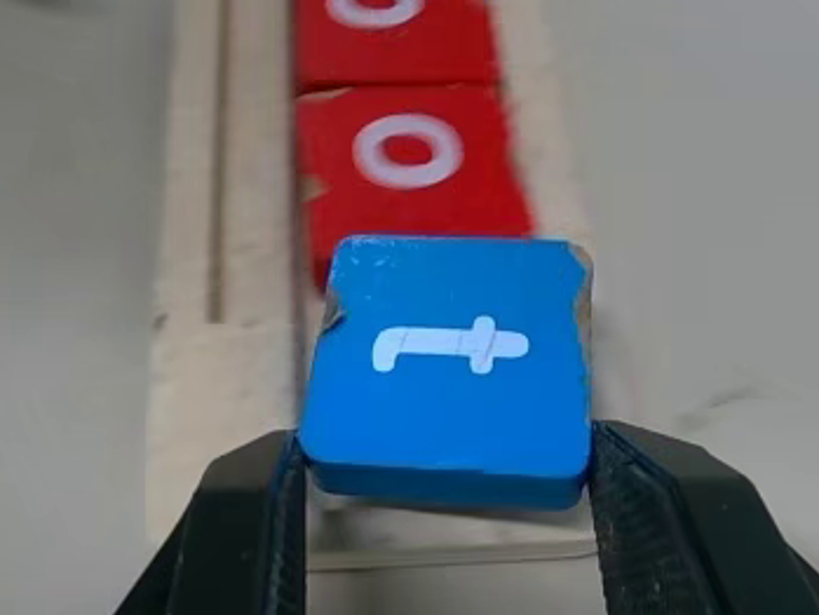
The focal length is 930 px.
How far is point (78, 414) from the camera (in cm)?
11.7
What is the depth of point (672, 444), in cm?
8.9
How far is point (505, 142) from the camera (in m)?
0.13
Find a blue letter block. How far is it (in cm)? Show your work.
Location: (451, 367)
Edge pixels: (312, 366), (587, 376)
Size in pixels = √((587 - 312)² + (376 - 366)²) = 275 px
Real size ≈ 2.8 cm
Distance = focal length · real size / size in pixels = 930 · 2.8 / 275 = 9.5 cm
